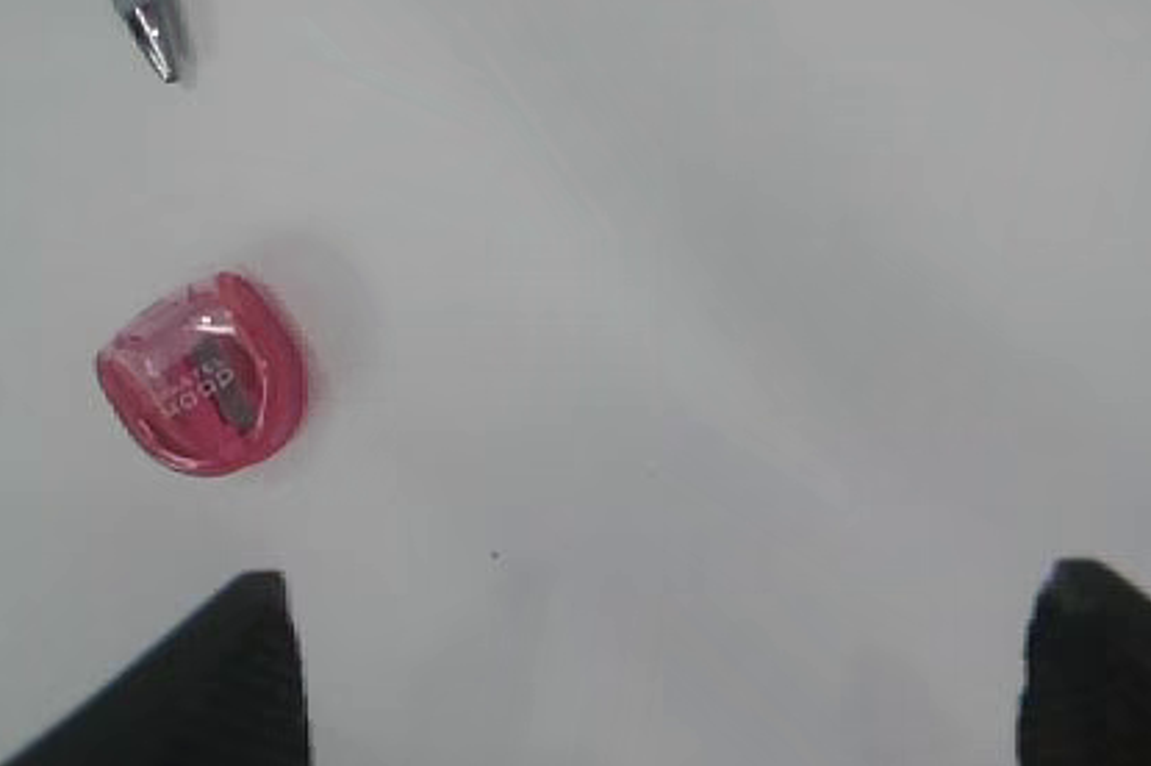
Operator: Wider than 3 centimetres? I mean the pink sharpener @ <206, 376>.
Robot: Yes
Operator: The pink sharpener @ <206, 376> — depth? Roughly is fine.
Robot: ~29 centimetres
